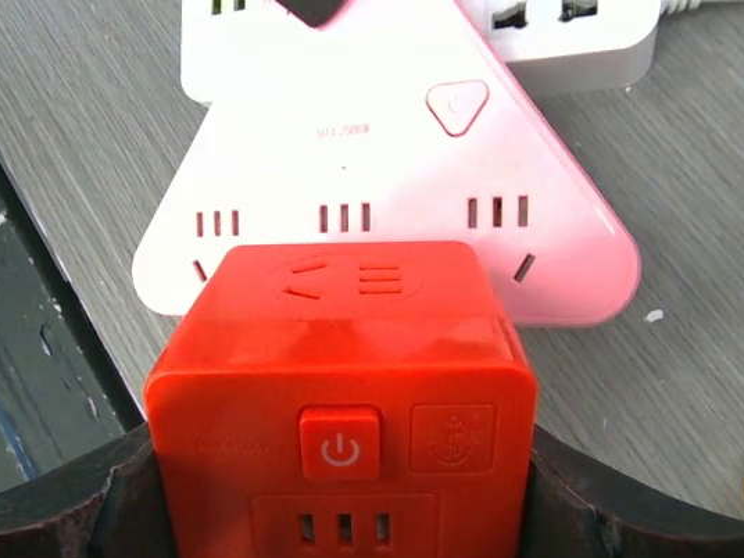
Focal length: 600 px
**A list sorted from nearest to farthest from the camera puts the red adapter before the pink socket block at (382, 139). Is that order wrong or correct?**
Correct.

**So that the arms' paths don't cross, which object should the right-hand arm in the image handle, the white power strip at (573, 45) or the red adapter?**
The white power strip.

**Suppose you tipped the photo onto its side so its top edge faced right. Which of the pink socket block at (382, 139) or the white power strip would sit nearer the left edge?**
The pink socket block.

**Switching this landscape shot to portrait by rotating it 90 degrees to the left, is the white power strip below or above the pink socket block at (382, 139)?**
Above.

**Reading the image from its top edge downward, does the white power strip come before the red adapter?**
Yes.

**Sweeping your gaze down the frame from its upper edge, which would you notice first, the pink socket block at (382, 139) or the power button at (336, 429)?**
The pink socket block.

